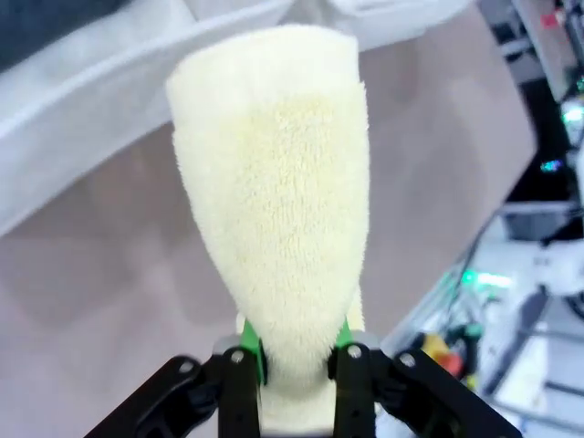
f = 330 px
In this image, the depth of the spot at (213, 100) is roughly 10 cm.
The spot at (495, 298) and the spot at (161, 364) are 70 cm apart.
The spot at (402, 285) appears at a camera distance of 38 cm.
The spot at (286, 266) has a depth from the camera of 11 cm.
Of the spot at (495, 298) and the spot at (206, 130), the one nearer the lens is the spot at (206, 130).
